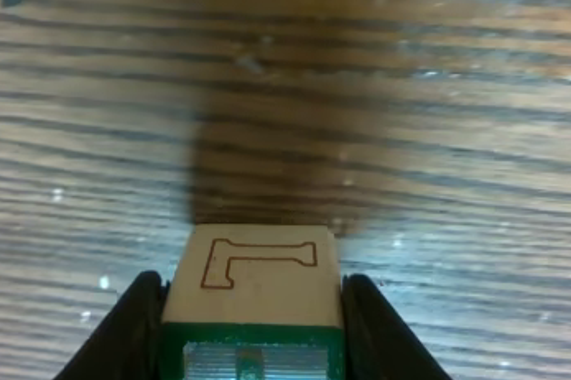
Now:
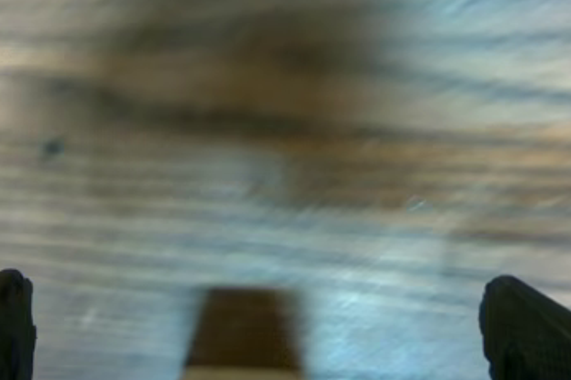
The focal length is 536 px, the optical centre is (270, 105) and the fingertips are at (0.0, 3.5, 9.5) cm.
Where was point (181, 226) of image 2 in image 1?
[161, 91]
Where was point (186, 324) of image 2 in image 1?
[172, 200]
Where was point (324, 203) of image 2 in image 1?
[326, 68]
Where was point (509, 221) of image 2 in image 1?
[536, 92]
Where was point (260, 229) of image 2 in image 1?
[252, 98]
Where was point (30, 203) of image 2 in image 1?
out of view
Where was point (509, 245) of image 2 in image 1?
[532, 121]
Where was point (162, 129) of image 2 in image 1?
out of view
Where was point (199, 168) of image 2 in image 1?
[182, 24]
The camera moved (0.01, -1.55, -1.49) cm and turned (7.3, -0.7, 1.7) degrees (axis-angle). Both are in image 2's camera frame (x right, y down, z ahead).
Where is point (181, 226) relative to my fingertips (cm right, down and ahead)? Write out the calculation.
In image 1: (161, 91)
Lens distortion: small
Corrected for the turn = (161, 91) rotated by (-7.3, 0.7, -1.7) degrees = (168, 163)
Parallax in y = 163 − 226 = -63 px
Pixels from centre = 163 − 105 = 58 px
Depth = (focal length × move down − pixels from centre × move ahead) ÷ parallax = (536 × (-1.55) − 58 × (-1.49)) ÷ (-63) = (-830.8 − (-86.42)) ÷ (-63) = -744.38 ÷ (-63) = 11.8 cm
Right of the camera = (x − centre x) × depth ÷ focal length = (181 − 270) × 11.8 ÷ 536 = -2.0 cm
Down from the camera = (y − centre y) × depth ÷ focal length = (226 − 105) × 11.8 ÷ 536 = 2.7 cm
From the fingertips = (right, down, depth) − fingertips = (-2.0, 2.7, 11.8) − (0.0, 3.5, 9.5) = (-2.0, -0.8, 2.3) cm
Between the fingers? no
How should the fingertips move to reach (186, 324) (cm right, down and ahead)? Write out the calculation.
In image 1: (172, 200)
Lens distortion: small
Corrected for the turn = (172, 200) rotated by (-7.3, 0.7, -1.7) degrees = (180, 275)
Parallax in y = 275 − 324 = -49 px
Pixels from centre = 275 − 105 = 170 px
Depth = (focal length × move down − pixels from centre × move ahead) ÷ parallax = (536 × (-1.55) − 170 × (-1.49)) ÷ (-49) = (-830.8 − (-253.3)) ÷ (-49) = -577.5 ÷ (-49) = 11.8 cm
Right of the camera = (x − centre x) × depth ÷ focal length = (186 − 270) × 11.8 ÷ 536 = -1.8 cm
Down from the camera = (y − centre y) × depth ÷ focal length = (324 − 105) × 11.8 ÷ 536 = 4.8 cm
From the fingertips = (right, down, depth) − fingertips = (-1.8, 4.8, 11.8) − (0.0, 3.5, 9.5) = (-1.8, 1.3, 2.3) cm
Between the fingers? no
